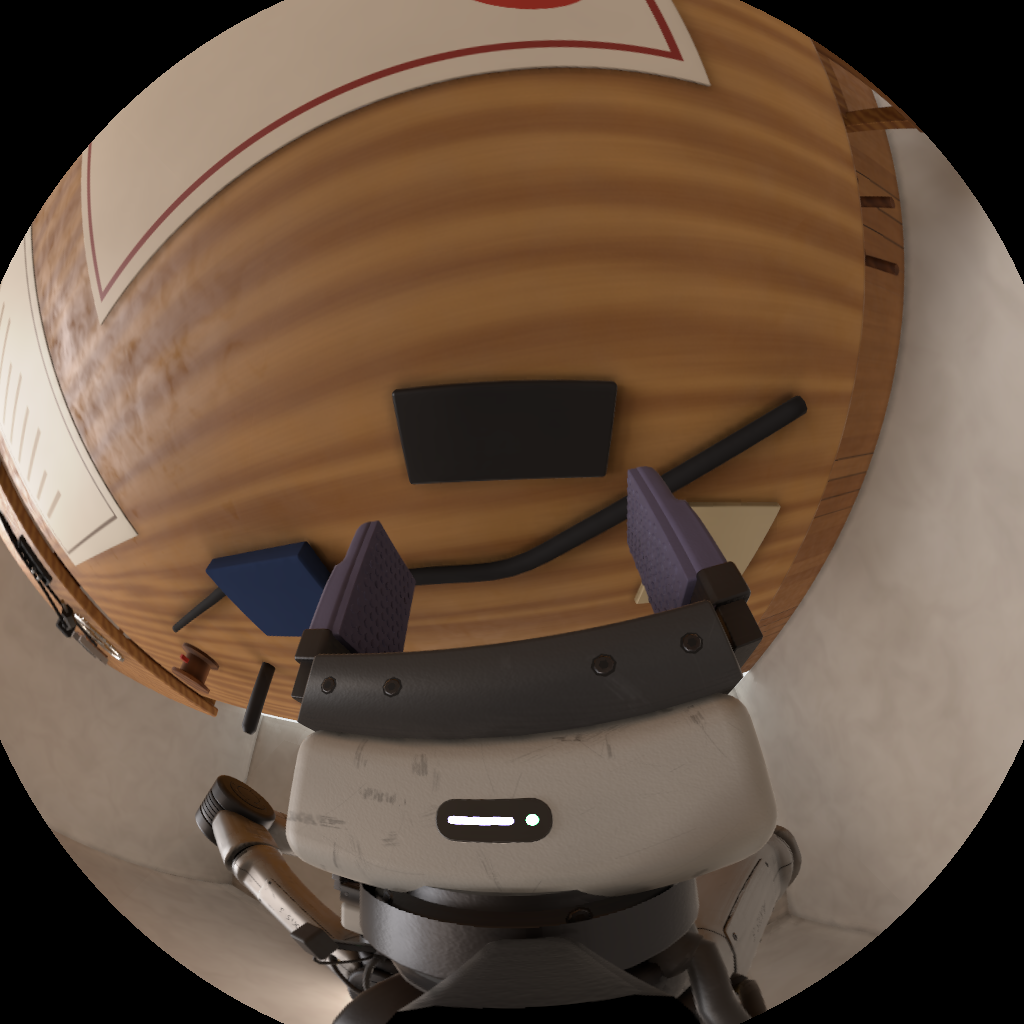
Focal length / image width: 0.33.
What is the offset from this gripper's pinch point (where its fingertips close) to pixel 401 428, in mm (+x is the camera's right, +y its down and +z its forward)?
(-69, -61, 72)

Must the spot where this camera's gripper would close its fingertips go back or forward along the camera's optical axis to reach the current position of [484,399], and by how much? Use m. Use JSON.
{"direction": "forward", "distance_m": 0.063}

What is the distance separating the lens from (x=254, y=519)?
0.254m

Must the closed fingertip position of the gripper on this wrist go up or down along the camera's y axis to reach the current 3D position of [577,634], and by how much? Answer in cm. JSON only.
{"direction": "down", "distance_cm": 1.6}

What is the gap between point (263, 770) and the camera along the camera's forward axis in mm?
2928

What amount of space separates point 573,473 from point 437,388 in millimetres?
107

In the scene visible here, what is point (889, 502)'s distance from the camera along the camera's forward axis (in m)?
1.022

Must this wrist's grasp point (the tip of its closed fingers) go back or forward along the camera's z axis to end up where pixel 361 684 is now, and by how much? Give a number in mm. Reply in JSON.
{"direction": "back", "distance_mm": 69}

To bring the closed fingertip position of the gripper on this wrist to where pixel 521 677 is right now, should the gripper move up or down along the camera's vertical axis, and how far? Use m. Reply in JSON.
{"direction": "down", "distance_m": 0.023}

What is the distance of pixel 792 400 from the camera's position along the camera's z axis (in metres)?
0.188

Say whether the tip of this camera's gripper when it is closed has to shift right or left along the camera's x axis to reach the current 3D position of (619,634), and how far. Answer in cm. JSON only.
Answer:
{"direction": "right", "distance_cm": 2.2}

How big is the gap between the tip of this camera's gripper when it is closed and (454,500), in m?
0.127

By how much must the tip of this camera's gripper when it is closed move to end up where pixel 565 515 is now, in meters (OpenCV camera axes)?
(0.043, -0.005, 0.131)

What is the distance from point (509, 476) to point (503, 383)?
2.57 inches

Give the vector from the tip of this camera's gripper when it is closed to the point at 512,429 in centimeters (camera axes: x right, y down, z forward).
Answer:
(0.2, -6.0, 7.6)

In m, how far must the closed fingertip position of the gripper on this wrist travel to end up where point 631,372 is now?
0.138

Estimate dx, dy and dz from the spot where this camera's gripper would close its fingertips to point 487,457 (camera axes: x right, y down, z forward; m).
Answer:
(-0.015, -0.044, 0.088)

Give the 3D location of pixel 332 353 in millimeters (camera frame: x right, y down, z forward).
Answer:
(-113, -100, 175)

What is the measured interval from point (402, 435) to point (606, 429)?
0.433 feet

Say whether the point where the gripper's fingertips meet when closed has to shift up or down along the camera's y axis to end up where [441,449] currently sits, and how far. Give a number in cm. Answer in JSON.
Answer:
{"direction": "up", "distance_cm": 4.9}
